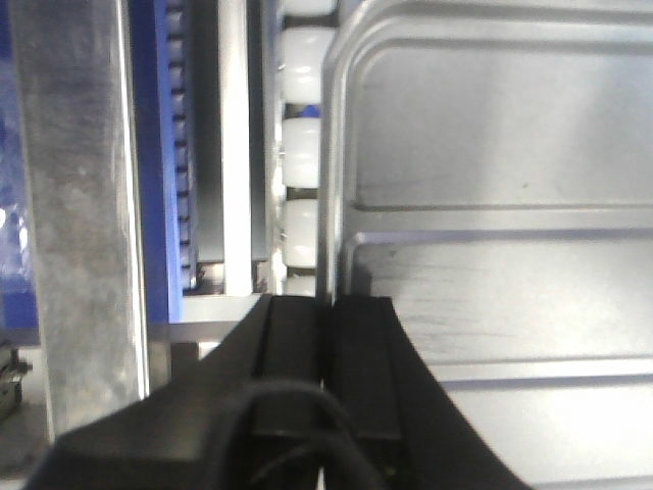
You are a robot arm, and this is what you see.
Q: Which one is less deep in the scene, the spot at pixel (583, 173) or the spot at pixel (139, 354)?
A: spot at pixel (583, 173)
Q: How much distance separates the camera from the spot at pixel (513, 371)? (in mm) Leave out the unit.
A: 141
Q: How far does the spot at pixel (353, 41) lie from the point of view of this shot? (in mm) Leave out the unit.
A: 113
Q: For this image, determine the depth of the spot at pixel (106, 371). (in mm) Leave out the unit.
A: 199
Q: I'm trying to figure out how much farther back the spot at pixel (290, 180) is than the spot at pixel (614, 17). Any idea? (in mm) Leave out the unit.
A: 96
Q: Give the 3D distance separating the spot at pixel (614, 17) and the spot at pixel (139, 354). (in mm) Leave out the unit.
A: 191
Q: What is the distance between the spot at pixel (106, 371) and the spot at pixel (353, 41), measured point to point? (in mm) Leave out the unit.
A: 159
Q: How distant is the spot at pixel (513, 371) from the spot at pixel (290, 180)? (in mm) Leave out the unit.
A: 115
